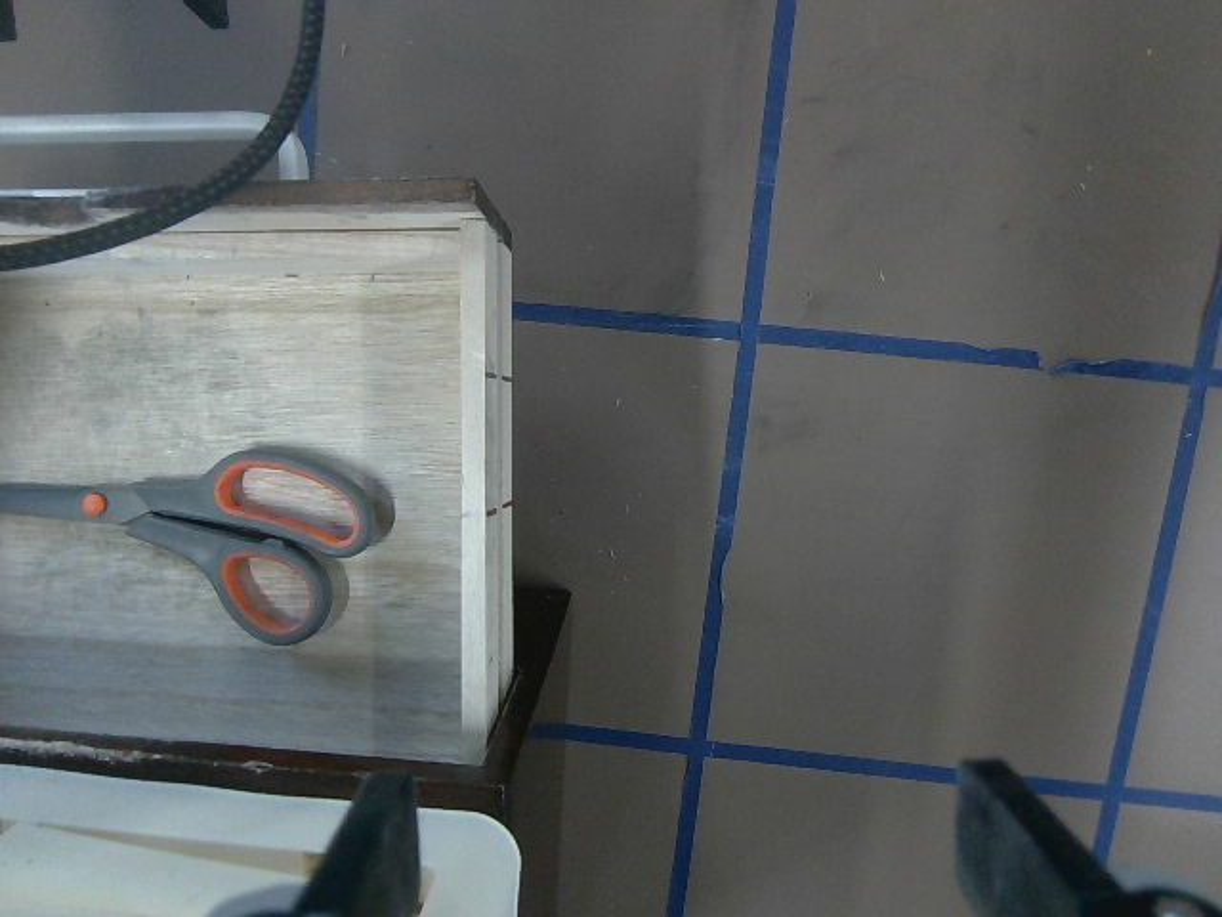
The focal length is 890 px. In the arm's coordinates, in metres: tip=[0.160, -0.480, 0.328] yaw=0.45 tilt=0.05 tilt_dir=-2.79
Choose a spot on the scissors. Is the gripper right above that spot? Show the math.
Scissors: at (252, 520)
Where the gripper would land: (669, 505)
Error right in the picture ~ -0.174 m
Error up in the picture ~ 0.016 m
Picture right, in the arm's axes = (cos(yaw), sin(yaw)) = (cos(0.45), sin(0.45)) = (0.900, 0.435)
Picture up, in the arm's axes = (-sin(yaw), cos(yaw)) = (-0.435, 0.900)
Move = error right * picture right + error up * picture up = -0.174 * (0.900, 0.435) + 0.016 * (-0.435, 0.900) = (-0.164, -0.061) m
New position = tip + move = (0.160, -0.480) + (-0.164, -0.061) = (-0.004, -0.541) m
Length of the move = sqrt((-0.164)**2 + (-0.061)**2) = 0.175 m
Lined up (within 0.02 m)? 0.175 >= 0.02, so no
